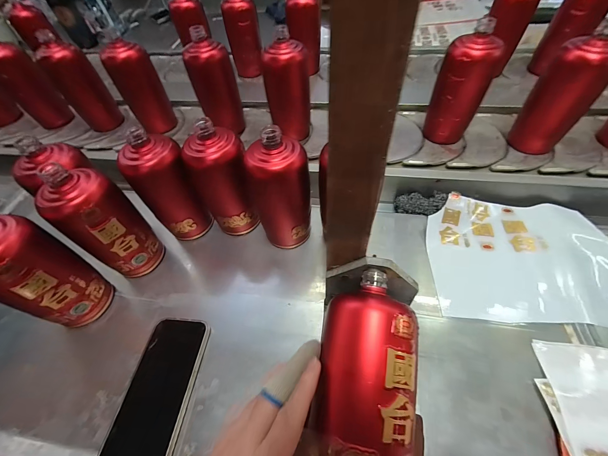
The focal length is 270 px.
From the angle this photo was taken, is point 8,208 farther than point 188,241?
Yes

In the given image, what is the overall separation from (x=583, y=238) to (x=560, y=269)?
0.216 ft

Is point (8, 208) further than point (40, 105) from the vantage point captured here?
No

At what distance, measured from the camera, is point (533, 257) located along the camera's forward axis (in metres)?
0.397

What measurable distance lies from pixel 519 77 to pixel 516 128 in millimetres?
260

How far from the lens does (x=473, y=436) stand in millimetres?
278

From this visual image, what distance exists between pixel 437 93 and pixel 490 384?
1.477 ft

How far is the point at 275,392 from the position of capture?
0.206m

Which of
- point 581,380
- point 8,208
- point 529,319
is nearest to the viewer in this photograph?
point 581,380

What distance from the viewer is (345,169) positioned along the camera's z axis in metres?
0.191

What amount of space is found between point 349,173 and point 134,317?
37.8cm

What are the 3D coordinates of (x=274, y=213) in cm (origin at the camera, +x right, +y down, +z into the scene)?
(-4.3, -2.1, 38.8)

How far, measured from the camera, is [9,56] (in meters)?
0.562

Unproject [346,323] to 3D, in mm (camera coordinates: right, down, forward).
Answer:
(38, 84, 236)

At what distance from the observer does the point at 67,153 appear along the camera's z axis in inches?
14.41

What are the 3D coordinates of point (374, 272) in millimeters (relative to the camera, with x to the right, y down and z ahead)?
(70, 45, 266)

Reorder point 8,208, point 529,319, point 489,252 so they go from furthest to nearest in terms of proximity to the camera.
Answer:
1. point 8,208
2. point 489,252
3. point 529,319

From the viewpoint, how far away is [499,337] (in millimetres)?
338

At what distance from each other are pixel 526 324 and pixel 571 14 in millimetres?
656

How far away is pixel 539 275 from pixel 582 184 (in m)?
0.193

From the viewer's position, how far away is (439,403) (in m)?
0.295

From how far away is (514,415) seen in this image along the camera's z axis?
11.30 inches

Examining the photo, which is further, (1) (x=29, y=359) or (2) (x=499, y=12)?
(2) (x=499, y=12)
